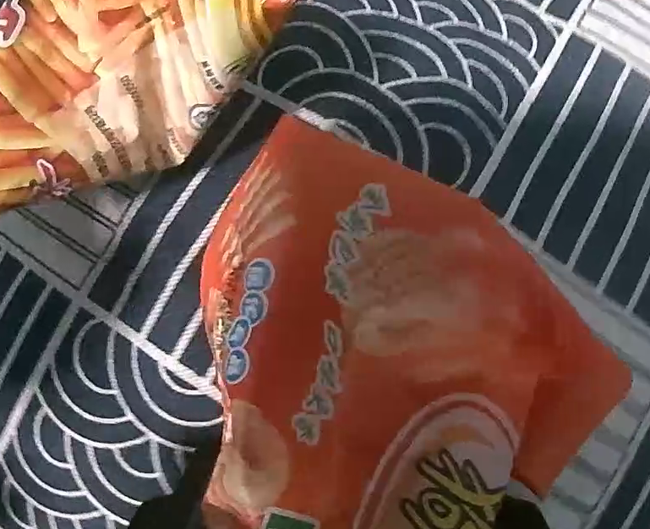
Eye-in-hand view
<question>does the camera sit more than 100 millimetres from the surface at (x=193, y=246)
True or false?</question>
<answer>true</answer>
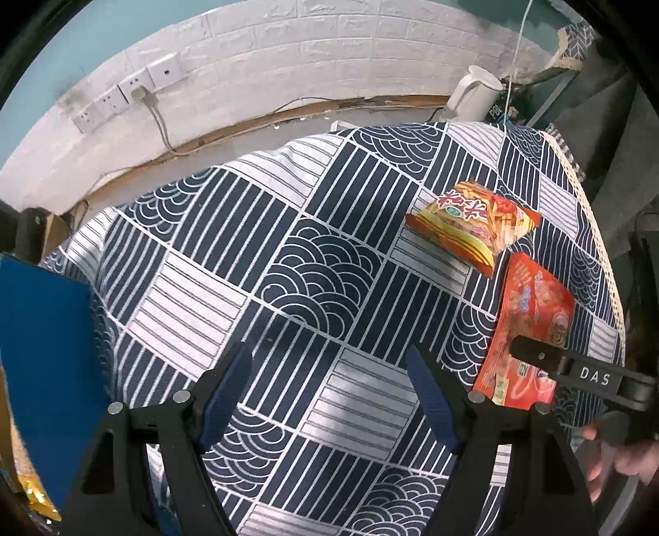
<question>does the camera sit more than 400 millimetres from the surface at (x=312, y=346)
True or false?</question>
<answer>false</answer>
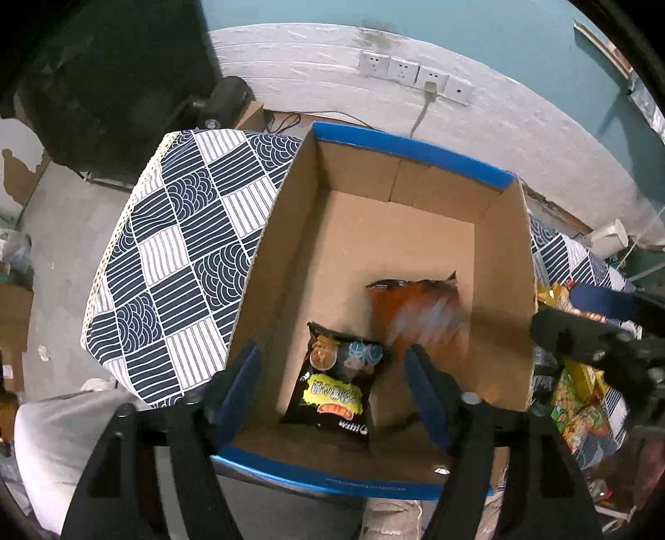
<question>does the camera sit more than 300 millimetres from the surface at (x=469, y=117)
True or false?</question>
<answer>true</answer>
